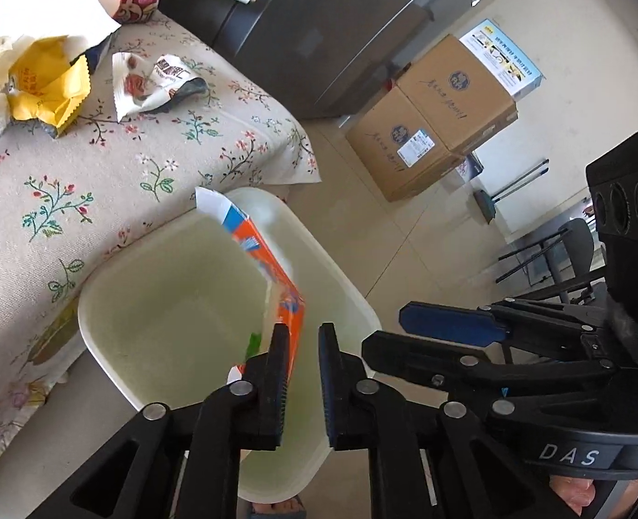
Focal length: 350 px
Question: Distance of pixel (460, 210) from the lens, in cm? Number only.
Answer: 170.1

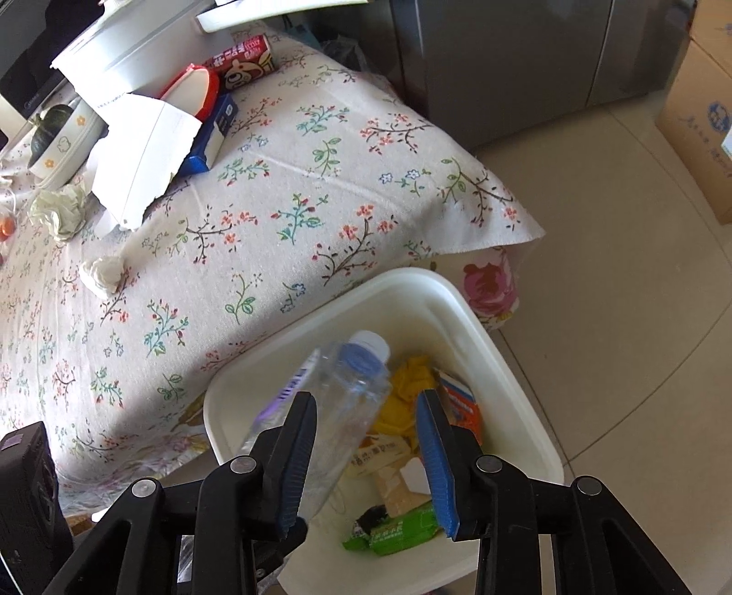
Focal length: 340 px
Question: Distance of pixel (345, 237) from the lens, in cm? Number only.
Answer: 20.6

